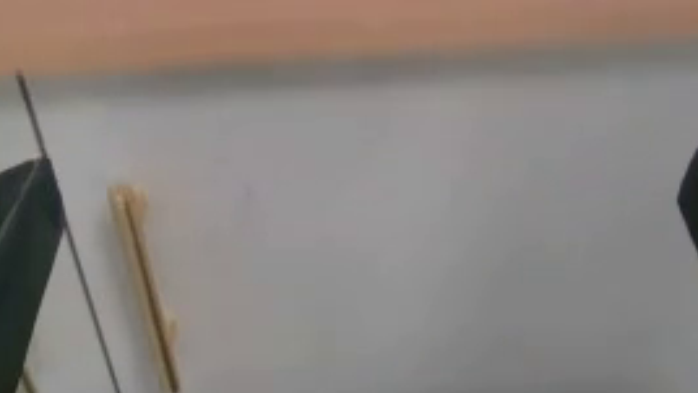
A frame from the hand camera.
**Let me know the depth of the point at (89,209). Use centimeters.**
37.0 centimeters

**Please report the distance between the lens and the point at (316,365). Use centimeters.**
46.7 centimeters

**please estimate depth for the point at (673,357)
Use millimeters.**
494 millimeters

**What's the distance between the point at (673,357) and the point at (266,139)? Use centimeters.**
28.9 centimeters

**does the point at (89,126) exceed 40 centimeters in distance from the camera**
nope

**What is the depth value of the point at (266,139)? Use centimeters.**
35.1 centimeters

